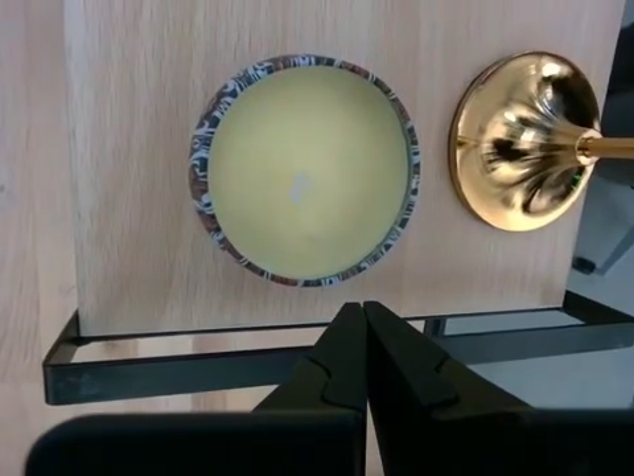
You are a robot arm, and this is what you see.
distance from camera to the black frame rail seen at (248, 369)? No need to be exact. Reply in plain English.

Maybe 12 cm.

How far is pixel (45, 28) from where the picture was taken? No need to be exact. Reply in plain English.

I'd estimate 23 cm.

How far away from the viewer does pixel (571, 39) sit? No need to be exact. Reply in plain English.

It's about 16 cm away.

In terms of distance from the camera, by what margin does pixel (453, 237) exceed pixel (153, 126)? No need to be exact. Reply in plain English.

4 cm.

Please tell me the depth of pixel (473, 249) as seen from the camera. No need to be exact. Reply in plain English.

The depth is 17 cm.

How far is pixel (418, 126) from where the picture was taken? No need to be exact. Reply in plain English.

Looks like 15 cm.

